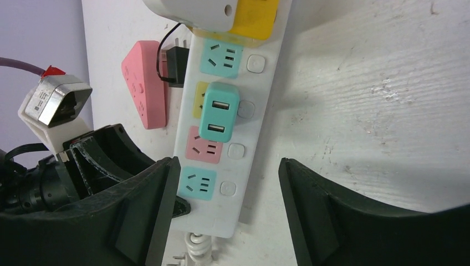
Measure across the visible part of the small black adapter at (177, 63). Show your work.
Real size ≈ 5.1 cm
Opposite edges: (177, 46), (177, 87)
Size in pixels = 87 - 46 = 41 px
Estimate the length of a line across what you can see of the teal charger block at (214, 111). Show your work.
Real size ≈ 2.8 cm
Opposite edges: (202, 109), (236, 115)
Size in pixels = √((236 - 202)² + (115 - 109)²) = 35 px
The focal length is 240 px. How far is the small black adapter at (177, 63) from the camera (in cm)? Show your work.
Distance from the camera = focal length · real size / size in pixels = 240 · 5.1 / 41 = 29.9 cm
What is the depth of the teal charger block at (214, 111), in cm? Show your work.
Distance from the camera = focal length · real size / size in pixels = 240 · 2.8 / 35 = 19.2 cm
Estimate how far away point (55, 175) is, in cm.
23.3
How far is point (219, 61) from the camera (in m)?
0.204
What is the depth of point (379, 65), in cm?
17.5
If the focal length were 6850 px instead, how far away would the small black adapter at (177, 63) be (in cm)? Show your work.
Distance from the camera = focal length · real size / size in pixels = 6850 · 5.1 / 41 = 852.1 cm
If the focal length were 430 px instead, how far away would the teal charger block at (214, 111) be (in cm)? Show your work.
Distance from the camera = focal length · real size / size in pixels = 430 · 2.8 / 35 = 34.4 cm
